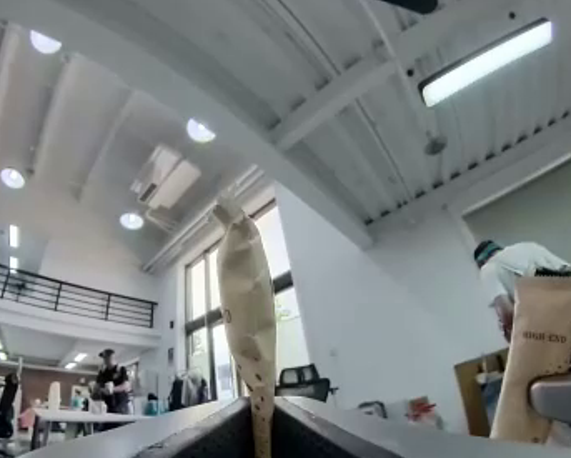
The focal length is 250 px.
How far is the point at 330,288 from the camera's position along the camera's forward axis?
326.4 cm

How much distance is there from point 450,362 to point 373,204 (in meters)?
1.885

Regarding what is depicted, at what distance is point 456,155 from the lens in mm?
2443

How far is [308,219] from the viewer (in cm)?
391.7

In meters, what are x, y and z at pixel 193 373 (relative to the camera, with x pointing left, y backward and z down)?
(1.713, -4.046, 2.723)

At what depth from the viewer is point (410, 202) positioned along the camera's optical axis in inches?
116.29

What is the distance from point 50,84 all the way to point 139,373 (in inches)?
272.54

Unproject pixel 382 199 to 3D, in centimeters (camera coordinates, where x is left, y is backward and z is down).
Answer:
(-109.8, -286.3, -35.7)

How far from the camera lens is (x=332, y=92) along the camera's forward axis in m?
1.651

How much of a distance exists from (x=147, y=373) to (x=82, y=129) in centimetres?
591.2

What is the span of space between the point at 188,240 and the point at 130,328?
8.495 feet

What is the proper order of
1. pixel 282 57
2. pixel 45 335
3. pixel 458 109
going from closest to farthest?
pixel 282 57, pixel 458 109, pixel 45 335

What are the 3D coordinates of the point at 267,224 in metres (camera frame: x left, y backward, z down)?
(0.353, -4.941, -0.103)

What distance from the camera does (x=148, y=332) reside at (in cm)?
527.1

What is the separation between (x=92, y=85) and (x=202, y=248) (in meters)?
4.153

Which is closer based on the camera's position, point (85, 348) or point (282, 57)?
point (282, 57)

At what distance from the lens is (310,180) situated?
209.1 cm

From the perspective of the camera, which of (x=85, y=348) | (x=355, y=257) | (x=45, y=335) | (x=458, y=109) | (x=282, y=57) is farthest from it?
(x=85, y=348)

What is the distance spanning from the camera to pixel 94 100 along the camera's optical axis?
3939 mm

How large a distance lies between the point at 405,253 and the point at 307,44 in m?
2.338

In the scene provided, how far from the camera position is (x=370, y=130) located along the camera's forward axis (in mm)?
2030

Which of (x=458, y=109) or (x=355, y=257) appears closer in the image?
(x=458, y=109)

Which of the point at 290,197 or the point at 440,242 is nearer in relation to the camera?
the point at 440,242
